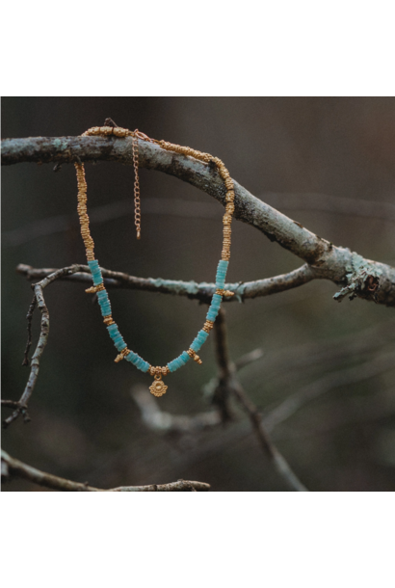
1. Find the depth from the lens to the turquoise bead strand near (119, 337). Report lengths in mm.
about 331 mm
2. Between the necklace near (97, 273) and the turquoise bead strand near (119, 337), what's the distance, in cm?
about 4.8 cm
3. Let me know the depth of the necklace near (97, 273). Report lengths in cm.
about 31.3 cm
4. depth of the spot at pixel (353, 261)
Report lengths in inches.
about 13.3 in
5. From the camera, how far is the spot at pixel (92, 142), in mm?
about 274 mm
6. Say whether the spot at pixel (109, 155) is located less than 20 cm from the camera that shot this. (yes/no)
no
